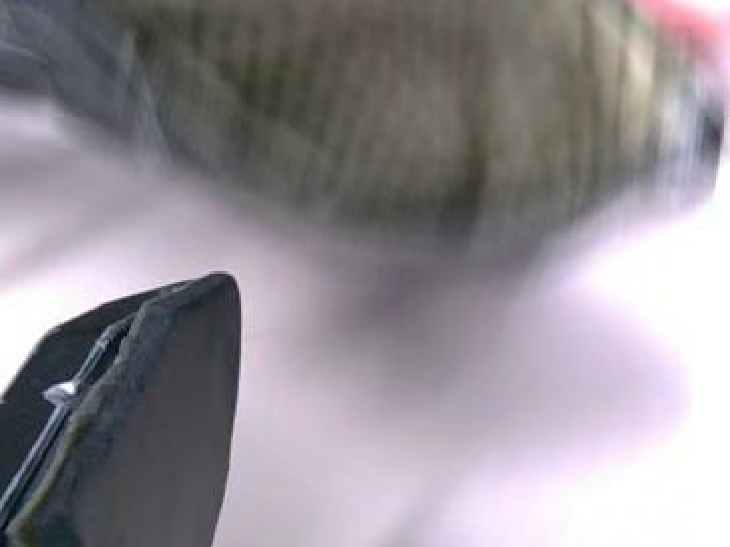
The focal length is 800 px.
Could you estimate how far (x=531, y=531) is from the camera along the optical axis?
0.568 ft

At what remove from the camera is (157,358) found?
0.07 m

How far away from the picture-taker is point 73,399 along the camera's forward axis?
0.07 m

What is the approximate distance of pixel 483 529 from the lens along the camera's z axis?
0.17 m

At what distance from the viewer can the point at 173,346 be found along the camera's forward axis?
0.258 feet

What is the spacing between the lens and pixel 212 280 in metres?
0.09

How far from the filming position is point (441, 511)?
0.566 ft

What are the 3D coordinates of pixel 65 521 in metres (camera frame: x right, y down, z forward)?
(-0.022, 0.018, 0.061)

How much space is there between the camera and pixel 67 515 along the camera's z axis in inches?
2.40

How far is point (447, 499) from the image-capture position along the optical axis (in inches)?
6.86
